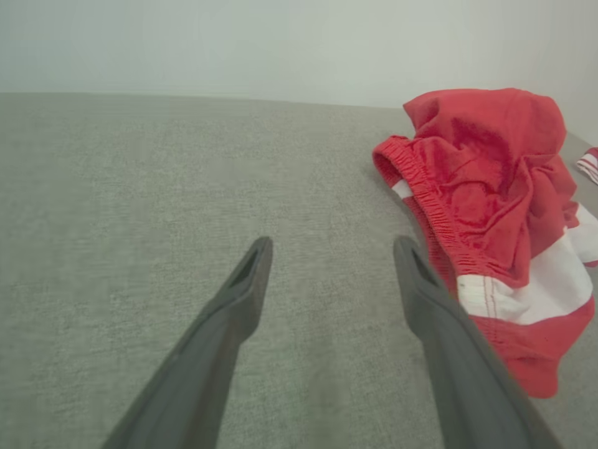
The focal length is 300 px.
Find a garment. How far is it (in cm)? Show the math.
Position in the image: (491, 212)
Edge pixels: (440, 90), (579, 336)
Apparent size = √((579 − 440)² + (336 − 90)²) = 283 px
Real size ≈ 19.8 cm
Distance from the camera = focal length × real size / apparent size = 300 × 19.8 / 283 = 21.0 cm
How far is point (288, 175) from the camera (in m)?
0.248
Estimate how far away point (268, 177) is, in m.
0.240
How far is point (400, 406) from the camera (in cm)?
15.2
